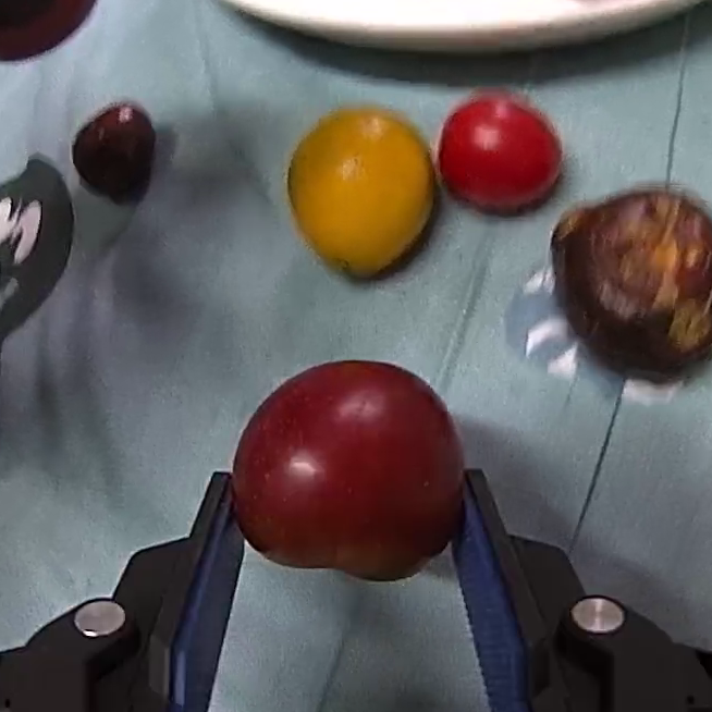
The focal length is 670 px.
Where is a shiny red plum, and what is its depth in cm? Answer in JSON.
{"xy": [348, 469], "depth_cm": 9.8}
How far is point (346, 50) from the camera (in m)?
0.209
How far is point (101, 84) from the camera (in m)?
0.244
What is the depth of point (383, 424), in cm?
10.2
